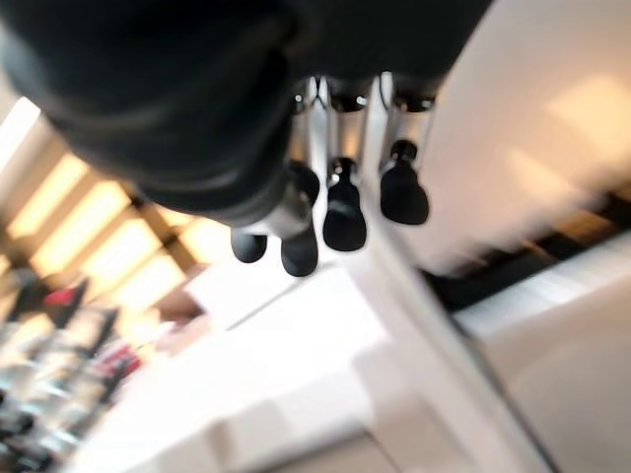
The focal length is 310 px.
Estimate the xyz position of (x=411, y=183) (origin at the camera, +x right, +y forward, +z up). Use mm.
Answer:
(61, 172, 37)

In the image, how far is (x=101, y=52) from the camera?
0.160 ft

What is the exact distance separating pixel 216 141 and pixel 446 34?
0.238ft

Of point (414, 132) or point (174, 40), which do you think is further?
point (414, 132)

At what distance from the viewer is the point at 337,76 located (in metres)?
0.09

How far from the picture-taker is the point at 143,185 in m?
0.07

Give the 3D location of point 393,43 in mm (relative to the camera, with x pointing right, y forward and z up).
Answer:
(25, 85, 57)

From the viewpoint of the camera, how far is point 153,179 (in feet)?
0.23

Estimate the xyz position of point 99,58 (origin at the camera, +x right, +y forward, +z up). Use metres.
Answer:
(-0.032, 0.049, 0.031)

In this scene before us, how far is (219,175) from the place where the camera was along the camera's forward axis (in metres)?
0.07

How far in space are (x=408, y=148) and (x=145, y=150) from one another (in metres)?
0.14

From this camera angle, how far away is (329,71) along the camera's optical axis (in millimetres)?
83

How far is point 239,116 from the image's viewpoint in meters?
0.06

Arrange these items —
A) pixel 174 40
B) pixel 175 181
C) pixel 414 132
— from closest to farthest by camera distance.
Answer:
pixel 174 40 < pixel 175 181 < pixel 414 132

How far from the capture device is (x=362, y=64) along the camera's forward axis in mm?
86

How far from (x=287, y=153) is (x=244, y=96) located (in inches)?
0.86

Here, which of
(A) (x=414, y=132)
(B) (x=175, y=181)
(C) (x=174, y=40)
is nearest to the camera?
(C) (x=174, y=40)

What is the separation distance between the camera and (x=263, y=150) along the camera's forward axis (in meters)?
0.07

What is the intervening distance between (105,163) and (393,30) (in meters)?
0.08

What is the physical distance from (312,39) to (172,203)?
5.1cm

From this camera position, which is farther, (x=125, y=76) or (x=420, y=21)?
(x=420, y=21)

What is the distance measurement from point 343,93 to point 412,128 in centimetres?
4.0

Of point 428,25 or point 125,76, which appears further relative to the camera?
point 428,25
